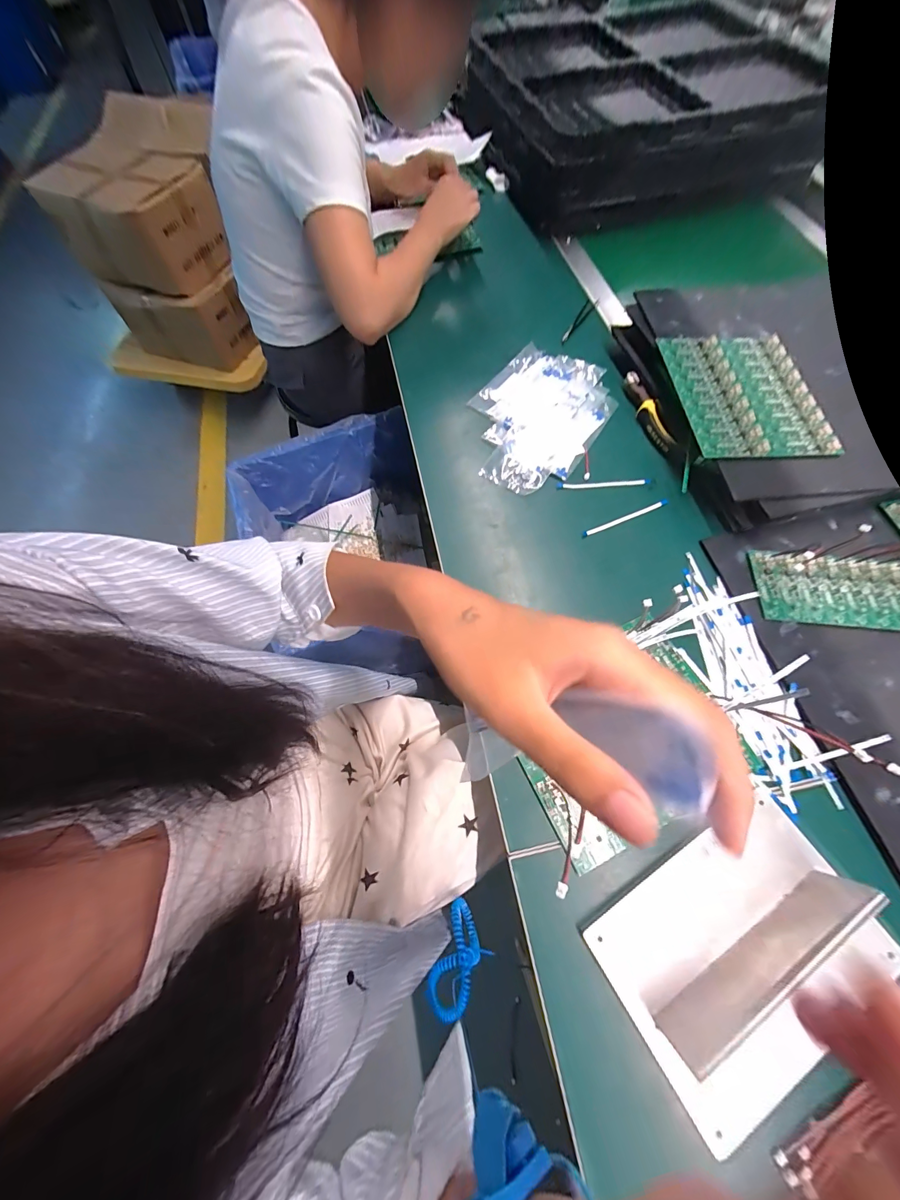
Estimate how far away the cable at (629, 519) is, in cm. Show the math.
Edge pixels: (582, 536), (667, 501)
Real span ≈ 11.2 cm
Span in pixels = √((667 − 582)² + (536 − 501)²) = 92 px
Focal length ≈ 380 px
Distance from the camera = focal length × real span / span in pixels = 380 × 11.2 / 92 = 46.3 cm
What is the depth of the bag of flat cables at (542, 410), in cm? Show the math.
Edge pixels: (583, 360), (493, 483)
Real span ≈ 21.1 cm
Span in pixels = √((583 − 493)² + (483 − 360)²) = 152 px
Distance from the camera = focal length × real span / span in pixels = 380 × 21.1 / 152 = 52.8 cm
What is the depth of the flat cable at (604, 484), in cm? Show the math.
Edge pixels: (557, 486), (649, 483)
Real span ≈ 11.8 cm
Span in pixels = √((649 − 557)² + (486 − 483)²) = 92 px
Distance from the camera = focal length × real span / span in pixels = 380 × 11.8 / 92 = 48.7 cm
